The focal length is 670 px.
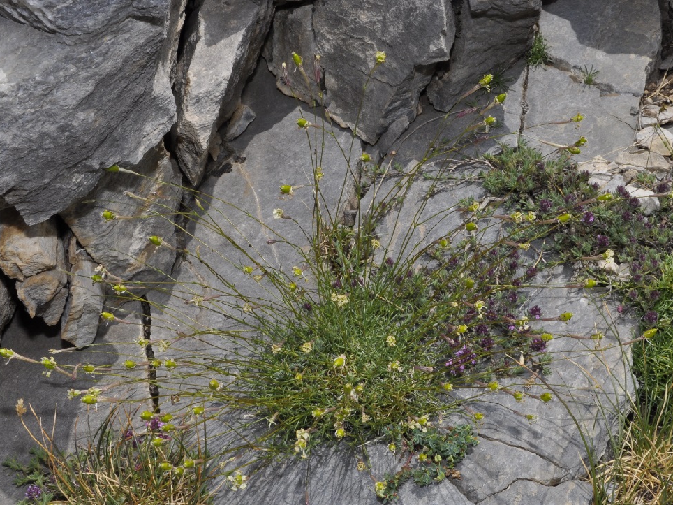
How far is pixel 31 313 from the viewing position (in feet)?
13.3

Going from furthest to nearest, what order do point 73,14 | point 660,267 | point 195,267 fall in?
point 195,267, point 660,267, point 73,14

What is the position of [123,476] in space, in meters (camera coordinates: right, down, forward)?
(-1.18, 1.24, 3.75)

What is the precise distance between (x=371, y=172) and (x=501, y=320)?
66.3 inches

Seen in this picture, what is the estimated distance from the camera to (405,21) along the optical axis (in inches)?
175

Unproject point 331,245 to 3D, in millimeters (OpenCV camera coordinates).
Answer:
(-29, -46, 4376)

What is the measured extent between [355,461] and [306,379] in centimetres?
51

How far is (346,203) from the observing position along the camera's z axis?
4.70 m

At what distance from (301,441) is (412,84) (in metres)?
2.75

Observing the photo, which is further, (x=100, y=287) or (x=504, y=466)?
(x=100, y=287)

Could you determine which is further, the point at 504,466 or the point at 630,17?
the point at 630,17

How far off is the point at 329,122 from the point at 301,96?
1.07 ft

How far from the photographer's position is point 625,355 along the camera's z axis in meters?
3.62

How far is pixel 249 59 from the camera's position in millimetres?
4772

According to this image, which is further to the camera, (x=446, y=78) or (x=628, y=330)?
(x=446, y=78)

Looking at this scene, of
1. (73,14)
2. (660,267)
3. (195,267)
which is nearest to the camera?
(73,14)

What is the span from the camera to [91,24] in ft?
11.0

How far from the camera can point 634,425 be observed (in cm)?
355

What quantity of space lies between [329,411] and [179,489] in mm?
938

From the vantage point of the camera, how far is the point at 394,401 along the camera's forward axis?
11.8 ft

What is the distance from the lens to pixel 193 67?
431 centimetres

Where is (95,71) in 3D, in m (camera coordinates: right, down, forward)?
(-1.24, -0.93, 3.48)

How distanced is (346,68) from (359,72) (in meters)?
0.11
